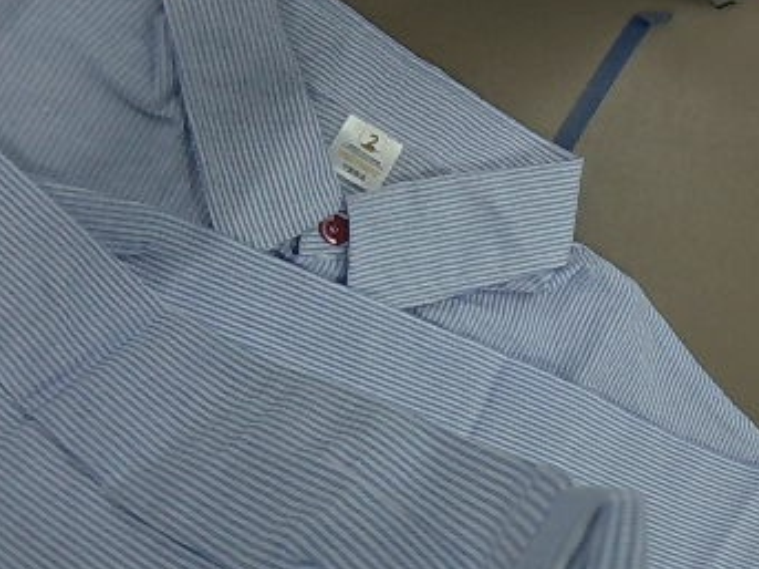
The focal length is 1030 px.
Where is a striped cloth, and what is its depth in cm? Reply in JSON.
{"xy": [178, 109], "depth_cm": 39.2}
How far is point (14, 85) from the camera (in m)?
0.371
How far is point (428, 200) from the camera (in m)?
0.429
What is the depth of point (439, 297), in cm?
43.0
